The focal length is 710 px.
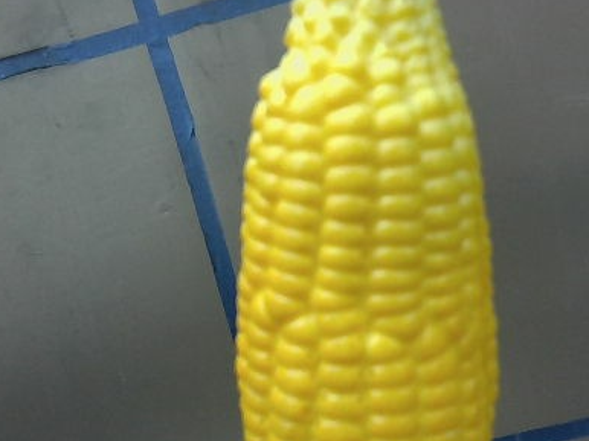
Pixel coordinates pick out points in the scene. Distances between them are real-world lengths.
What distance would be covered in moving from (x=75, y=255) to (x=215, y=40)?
4.95 inches

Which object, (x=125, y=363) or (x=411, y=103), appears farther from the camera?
(x=125, y=363)

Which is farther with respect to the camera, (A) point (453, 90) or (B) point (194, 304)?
(B) point (194, 304)

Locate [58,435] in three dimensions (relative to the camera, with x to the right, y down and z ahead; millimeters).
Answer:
(-122, 111, 368)

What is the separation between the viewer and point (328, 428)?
110 millimetres

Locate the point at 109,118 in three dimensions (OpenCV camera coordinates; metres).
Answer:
(-0.088, -0.049, 0.337)

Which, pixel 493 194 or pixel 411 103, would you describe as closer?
pixel 411 103

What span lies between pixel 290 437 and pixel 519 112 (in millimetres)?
251

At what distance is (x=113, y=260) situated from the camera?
13.76 inches

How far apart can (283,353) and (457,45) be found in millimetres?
246

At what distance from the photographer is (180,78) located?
13.06 inches

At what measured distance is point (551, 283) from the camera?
338mm

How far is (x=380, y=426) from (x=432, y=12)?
6.3 cm

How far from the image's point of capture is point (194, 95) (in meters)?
0.33

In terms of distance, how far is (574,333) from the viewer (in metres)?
0.34

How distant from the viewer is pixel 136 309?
35.3cm

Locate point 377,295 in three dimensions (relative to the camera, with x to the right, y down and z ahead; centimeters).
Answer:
(1.2, 1.1, 10.4)

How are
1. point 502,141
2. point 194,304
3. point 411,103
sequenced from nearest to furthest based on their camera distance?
point 411,103, point 502,141, point 194,304

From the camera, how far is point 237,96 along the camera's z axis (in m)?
0.33

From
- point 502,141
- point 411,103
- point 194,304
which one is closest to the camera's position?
point 411,103

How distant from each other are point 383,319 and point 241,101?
24.1 centimetres

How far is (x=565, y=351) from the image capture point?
1.127 ft
